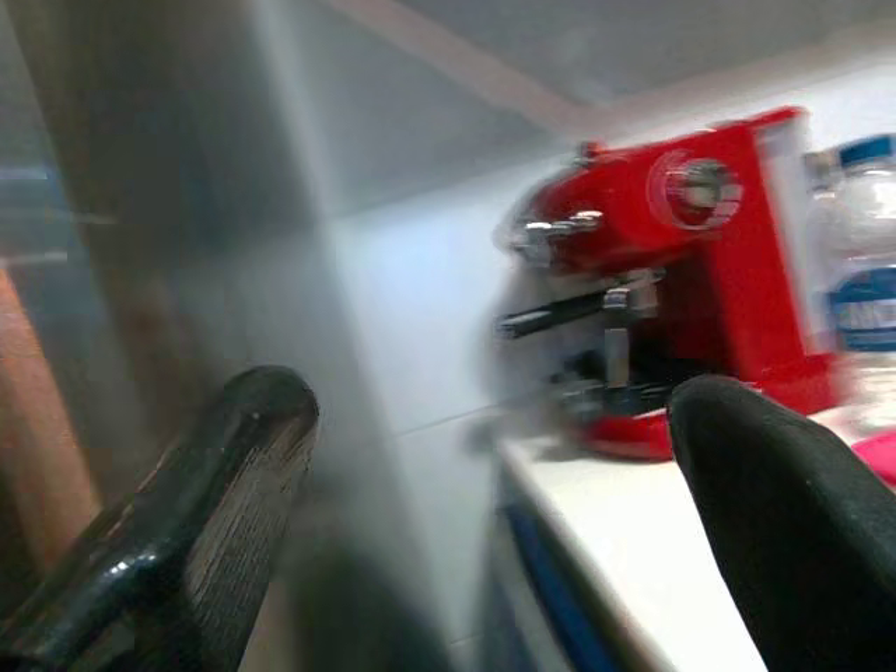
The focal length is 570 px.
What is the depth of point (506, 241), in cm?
70.9
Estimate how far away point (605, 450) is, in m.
0.545
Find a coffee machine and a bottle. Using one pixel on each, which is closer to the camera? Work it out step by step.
Coffee machine: pixel (686, 227), depth ≈ 49.5 cm
Bottle: pixel (863, 227), depth ≈ 30.2 cm
Compare the depths: 30.2 < 49.5
Closer: bottle
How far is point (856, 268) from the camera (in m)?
0.303
